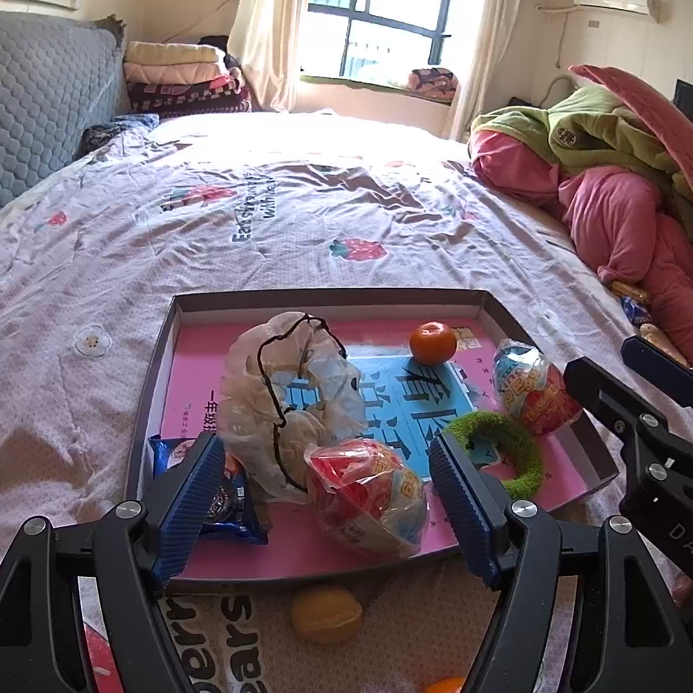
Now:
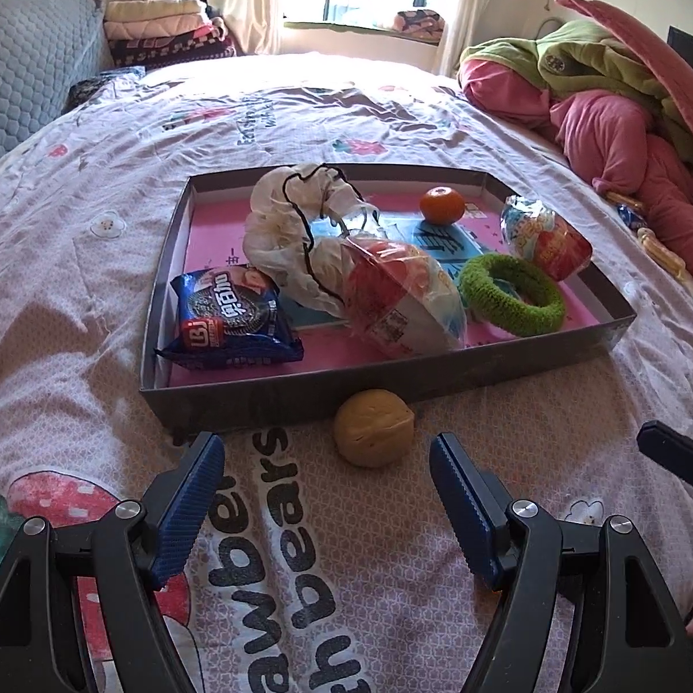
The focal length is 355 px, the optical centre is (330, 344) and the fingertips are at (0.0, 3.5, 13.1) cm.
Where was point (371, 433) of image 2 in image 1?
[320, 628]
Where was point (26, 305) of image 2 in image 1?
[14, 428]
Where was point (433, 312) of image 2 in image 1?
[390, 528]
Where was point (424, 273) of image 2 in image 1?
[385, 491]
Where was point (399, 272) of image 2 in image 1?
[358, 496]
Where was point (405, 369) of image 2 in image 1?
[357, 573]
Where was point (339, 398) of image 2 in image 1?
[298, 585]
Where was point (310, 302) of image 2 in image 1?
[278, 491]
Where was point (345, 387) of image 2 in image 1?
[303, 581]
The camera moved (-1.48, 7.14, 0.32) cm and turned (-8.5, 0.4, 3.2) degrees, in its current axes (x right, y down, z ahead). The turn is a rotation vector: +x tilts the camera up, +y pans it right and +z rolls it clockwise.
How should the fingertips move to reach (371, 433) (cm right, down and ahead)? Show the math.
In image 1: (320, 628)
Lens distortion: too large to triangulate
Depth by eye ≈ 13.3 cm
Right of the camera = (x - centre x) * depth / focal length = (371 - 330) * 13.3 / 355 = 1.5 cm
Down from the camera = (y - centre y) * depth / focal length = (433 - 344) * 13.3 / 355 = 3.3 cm
From the fingertips = (right, down, depth) - fingertips = (1.5, 3.3, 13.3) - (0.0, 3.5, 13.1) = (1.5, -0.2, 0.2) cm
Between the fingers? yes
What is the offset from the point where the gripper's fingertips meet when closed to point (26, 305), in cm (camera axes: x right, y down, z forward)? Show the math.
In image 1: (14, 428)
Lens distortion: too large to triangulate
Depth by eye ≈ 17.3 cm
Right of the camera ≈ -20.6 cm
Down from the camera ≈ -2.6 cm
From the fingertips = (right, down, depth) - fingertips = (-20.6, -2.6, 17.3) - (0.0, 3.5, 13.1) = (-20.6, -6.1, 4.2) cm
Between the fingers? no
